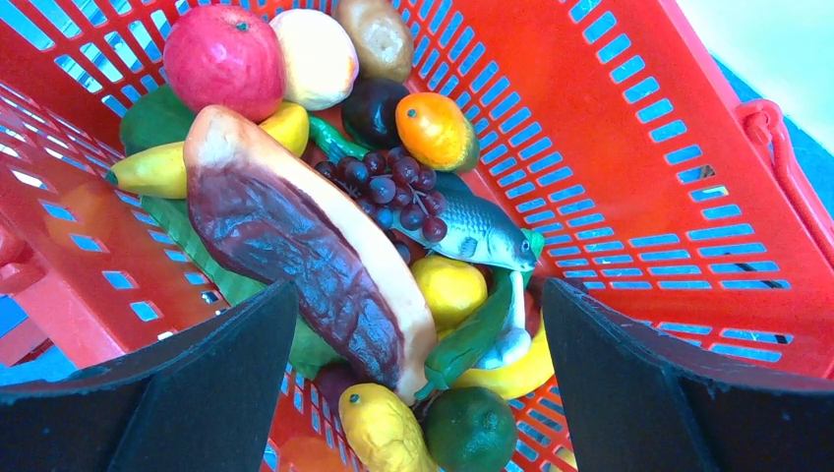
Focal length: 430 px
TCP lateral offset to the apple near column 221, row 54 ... Left 4.8 inches.
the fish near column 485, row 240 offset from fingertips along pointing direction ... 6.0 inches.
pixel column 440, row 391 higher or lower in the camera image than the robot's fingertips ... Lower.
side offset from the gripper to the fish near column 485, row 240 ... Right 2.2 inches.
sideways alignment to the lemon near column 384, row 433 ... Left 0.9 inches.
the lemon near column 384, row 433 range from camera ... 10.8 inches.
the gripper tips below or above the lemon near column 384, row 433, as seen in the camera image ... Above.
